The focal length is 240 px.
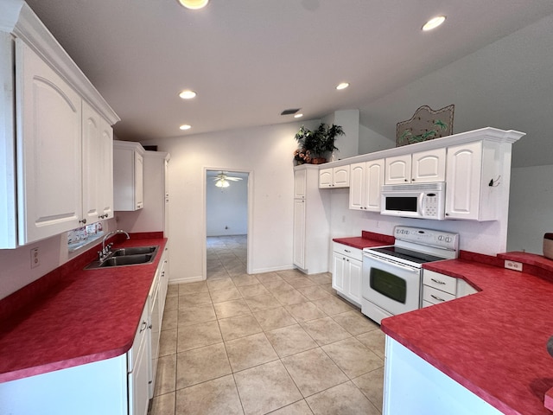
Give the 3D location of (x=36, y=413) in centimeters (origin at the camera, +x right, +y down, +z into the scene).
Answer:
(-96, 83, 95)

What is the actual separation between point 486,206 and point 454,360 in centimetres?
184

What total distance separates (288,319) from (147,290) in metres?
1.90

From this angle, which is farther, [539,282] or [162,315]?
[162,315]

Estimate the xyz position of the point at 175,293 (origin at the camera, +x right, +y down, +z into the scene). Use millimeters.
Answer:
(-1567, 1339, 3674)

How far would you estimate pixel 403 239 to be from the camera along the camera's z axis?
10.0 feet

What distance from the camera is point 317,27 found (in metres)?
1.60

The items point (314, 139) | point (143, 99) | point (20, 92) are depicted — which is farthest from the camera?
point (314, 139)

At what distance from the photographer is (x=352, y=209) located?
3877mm

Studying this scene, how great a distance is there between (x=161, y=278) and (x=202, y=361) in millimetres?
919

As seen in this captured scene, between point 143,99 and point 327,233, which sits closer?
point 143,99

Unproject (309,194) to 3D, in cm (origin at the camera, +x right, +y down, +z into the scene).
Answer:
(62, -23, 442)

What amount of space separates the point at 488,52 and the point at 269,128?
3.16 metres

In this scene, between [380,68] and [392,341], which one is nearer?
[392,341]

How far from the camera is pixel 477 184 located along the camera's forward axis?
2.13m

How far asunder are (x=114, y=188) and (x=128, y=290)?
1.48 meters

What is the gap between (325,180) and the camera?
4.25m

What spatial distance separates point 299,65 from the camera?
6.88 ft

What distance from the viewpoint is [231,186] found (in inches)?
373

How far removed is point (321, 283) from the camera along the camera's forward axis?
13.6 feet

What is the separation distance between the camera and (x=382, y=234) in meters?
3.50

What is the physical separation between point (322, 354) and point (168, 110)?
300 centimetres

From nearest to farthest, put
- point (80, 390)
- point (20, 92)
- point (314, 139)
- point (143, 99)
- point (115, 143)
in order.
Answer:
point (20, 92) < point (80, 390) < point (143, 99) < point (115, 143) < point (314, 139)
